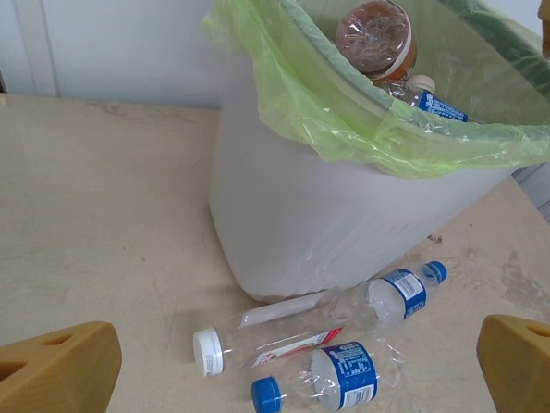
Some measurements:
Q1. vertical distance from gripper axis to the blue-capped short bottle at pixel 328,381 (gripper frame)?
Options: up by 22.4 centimetres | down by 22.4 centimetres
A1. down by 22.4 centimetres

Q2. Forward distance along the gripper's axis, fingertips to the blue-capped short bottle at pixel 328,381?
Options: 15.8 centimetres | 30.4 centimetres | 8.3 centimetres | 4.3 centimetres
A2. 15.8 centimetres

Q3. The blue-capped short bottle at pixel 328,381 sits on which side of the fingers, left or right?
Options: left | right
A3. right

Q4. lateral delta fingertips to the blue-labelled long bottle at pixel 407,293
Options: right by 13.1 centimetres | left by 13.1 centimetres
A4. right by 13.1 centimetres

Q5. Distance the end effector must still advance to draw even with the blue-labelled long bottle at pixel 407,293?
Options: 26.1 centimetres | 40.3 centimetres | 62.1 centimetres
A5. 26.1 centimetres

